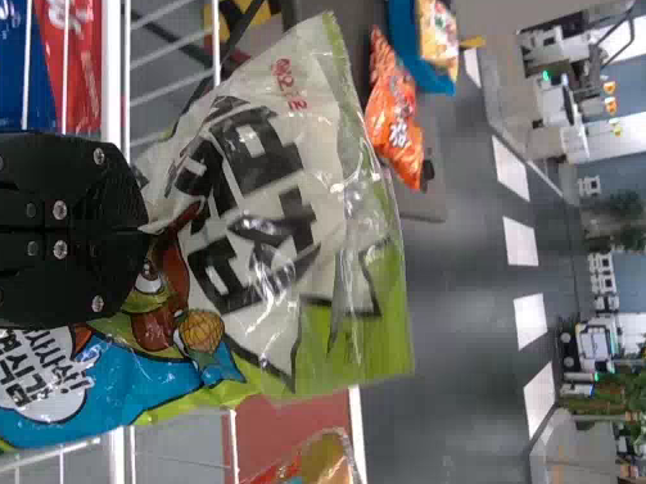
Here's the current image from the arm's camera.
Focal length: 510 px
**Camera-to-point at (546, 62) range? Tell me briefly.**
Approximately 7.24 m.

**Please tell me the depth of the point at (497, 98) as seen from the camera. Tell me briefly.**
Estimated at 5.62 m.

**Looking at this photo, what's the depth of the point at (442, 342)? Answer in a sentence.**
The camera is 3.54 m from the point at (442, 342).

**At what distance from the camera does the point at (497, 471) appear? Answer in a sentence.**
It's 4.08 m away.

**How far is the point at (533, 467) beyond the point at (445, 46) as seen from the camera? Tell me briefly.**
Around 3.67 m, I think.

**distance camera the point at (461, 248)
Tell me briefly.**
Roughly 4.13 m.

